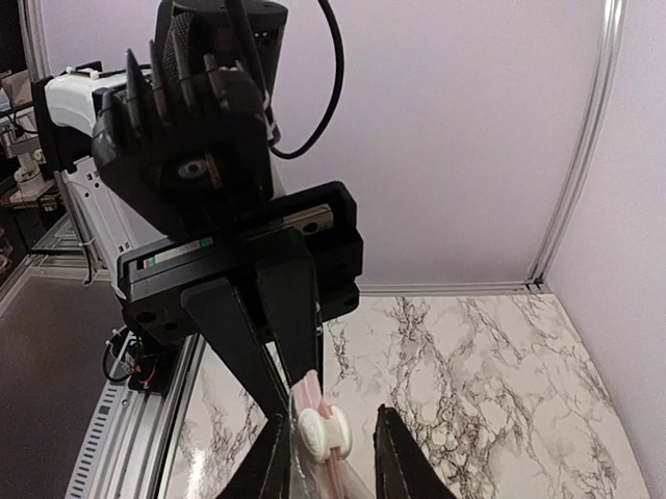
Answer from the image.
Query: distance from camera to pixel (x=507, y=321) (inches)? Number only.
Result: 24.1
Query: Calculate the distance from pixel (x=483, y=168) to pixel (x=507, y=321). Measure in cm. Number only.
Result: 29.2
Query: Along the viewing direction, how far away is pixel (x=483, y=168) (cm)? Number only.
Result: 61.2
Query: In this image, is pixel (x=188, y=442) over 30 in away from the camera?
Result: No.
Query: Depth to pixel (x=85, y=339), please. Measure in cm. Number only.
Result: 55.3
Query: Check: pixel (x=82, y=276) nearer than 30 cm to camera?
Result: No.
